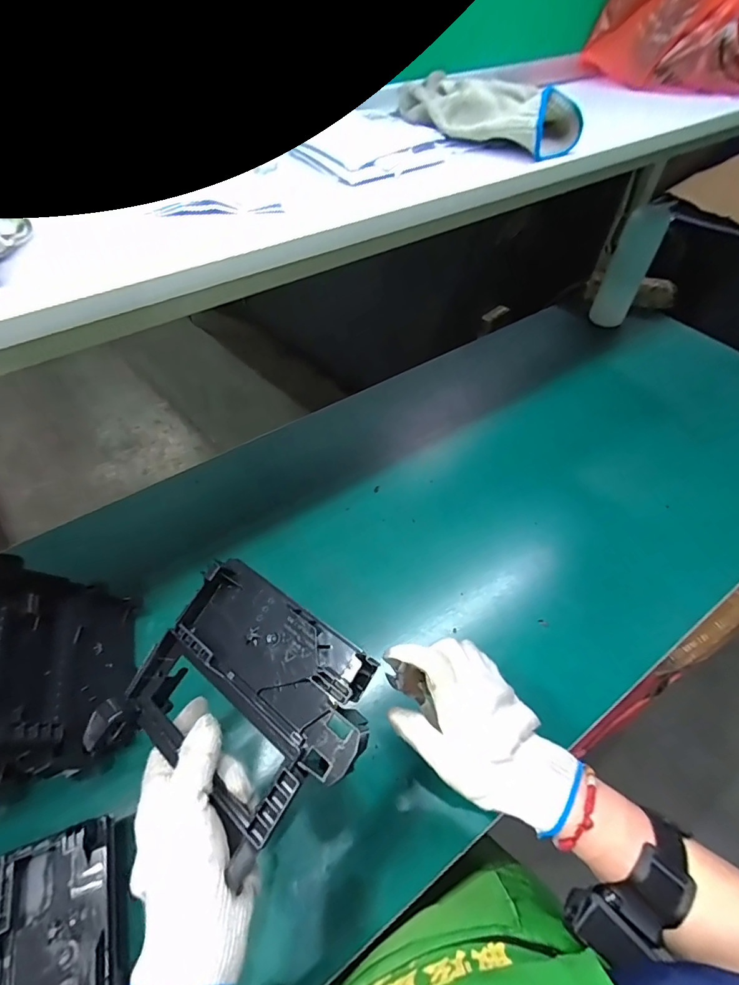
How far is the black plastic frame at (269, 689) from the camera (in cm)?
33.4
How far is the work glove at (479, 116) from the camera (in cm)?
41.0
